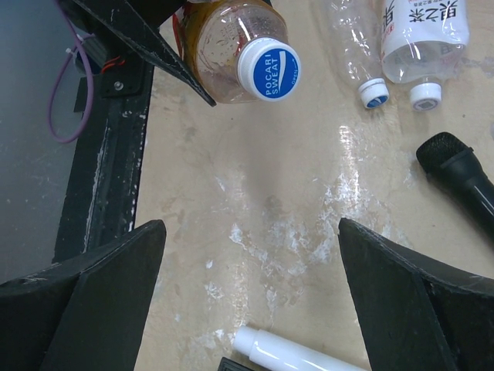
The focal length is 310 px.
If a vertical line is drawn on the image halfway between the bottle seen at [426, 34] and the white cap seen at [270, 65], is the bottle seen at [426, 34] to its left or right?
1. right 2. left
1
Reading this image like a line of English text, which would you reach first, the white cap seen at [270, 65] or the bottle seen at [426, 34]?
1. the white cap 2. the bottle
1
